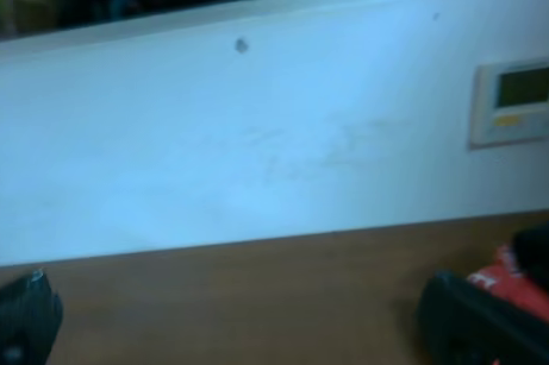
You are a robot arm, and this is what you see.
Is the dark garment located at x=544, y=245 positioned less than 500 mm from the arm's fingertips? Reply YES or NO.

YES

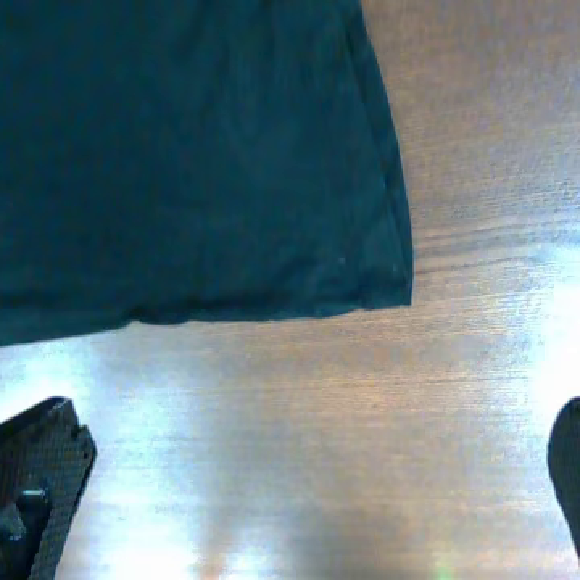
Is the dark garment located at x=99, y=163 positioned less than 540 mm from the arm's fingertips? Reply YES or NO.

YES

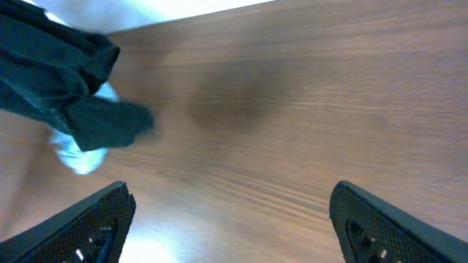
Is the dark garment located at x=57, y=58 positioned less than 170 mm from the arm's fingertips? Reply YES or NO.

NO

